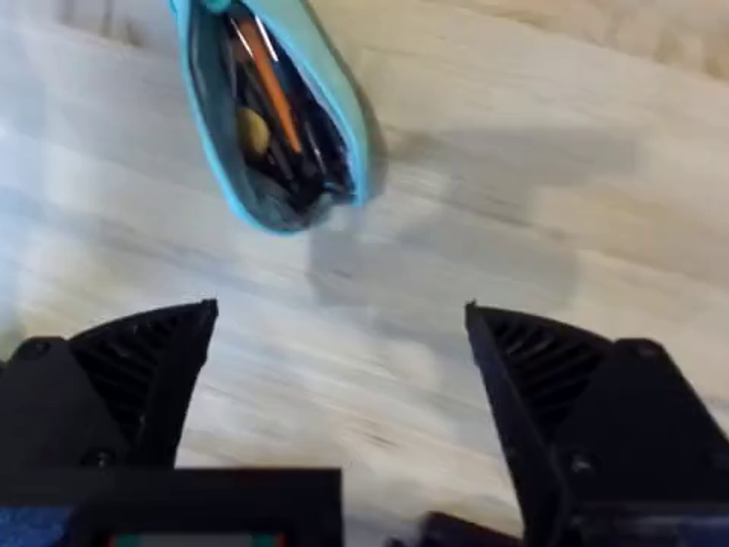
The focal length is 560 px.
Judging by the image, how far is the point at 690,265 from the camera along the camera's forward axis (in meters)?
0.419

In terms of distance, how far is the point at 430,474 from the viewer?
0.463m

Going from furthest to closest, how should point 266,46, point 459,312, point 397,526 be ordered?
point 397,526 → point 459,312 → point 266,46

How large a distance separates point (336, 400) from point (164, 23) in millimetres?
323

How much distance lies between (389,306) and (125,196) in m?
0.229

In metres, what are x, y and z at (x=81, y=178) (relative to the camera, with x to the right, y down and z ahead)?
(-0.229, -0.077, 0.436)

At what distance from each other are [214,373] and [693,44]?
1.414 ft

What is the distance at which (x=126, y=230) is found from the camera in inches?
17.40

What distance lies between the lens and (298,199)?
1.299 feet

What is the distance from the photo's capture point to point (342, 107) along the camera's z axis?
0.334 meters

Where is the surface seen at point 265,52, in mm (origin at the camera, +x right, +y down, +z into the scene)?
(-67, -149, 369)

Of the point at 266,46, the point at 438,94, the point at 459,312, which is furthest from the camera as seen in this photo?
the point at 459,312

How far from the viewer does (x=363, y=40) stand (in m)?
0.403

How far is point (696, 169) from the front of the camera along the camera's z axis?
16.00 inches

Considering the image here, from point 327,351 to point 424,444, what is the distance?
4.33 inches

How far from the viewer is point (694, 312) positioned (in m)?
0.424

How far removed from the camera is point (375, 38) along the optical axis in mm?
402

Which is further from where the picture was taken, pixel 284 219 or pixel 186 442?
pixel 186 442

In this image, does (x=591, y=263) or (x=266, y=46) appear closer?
(x=266, y=46)

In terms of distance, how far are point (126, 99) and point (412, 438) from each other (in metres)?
0.353

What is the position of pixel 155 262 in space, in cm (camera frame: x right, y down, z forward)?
(-17.1, -0.9, 44.5)

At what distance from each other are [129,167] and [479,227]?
10.91 inches
